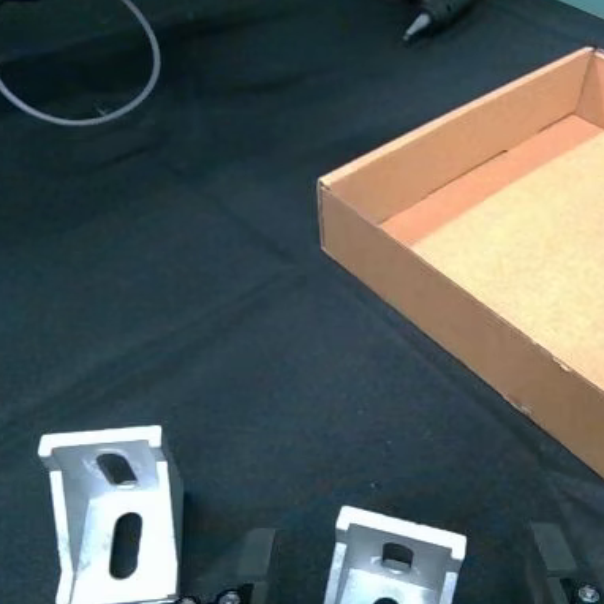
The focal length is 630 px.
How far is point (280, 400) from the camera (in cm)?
24.2
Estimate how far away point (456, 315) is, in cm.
24.1
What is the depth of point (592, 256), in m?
0.298
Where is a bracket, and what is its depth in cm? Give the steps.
Location: (116, 486)
Edge pixels: (56, 524), (180, 510)
Apparent span = √((180 - 56)² + (524 - 510)²) = 125 px
True span ≈ 3.7 cm
Depth = focal length · true span / apparent span = 630 · 3.7 / 125 = 18.6 cm
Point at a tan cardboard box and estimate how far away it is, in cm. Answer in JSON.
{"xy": [513, 223], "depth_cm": 31.2}
